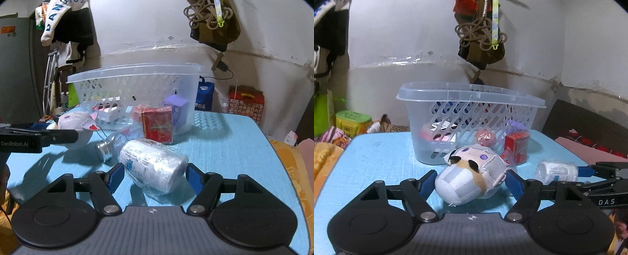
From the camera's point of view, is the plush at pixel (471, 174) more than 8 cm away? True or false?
True
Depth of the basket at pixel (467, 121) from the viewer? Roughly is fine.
About 22 cm
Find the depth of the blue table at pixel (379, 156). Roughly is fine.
About 24 cm
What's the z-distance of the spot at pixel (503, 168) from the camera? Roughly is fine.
About 15 cm
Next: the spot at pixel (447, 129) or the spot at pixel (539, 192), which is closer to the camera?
The spot at pixel (539, 192)
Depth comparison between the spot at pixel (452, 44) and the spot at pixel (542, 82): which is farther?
The spot at pixel (542, 82)
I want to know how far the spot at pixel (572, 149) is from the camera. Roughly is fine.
About 76 cm
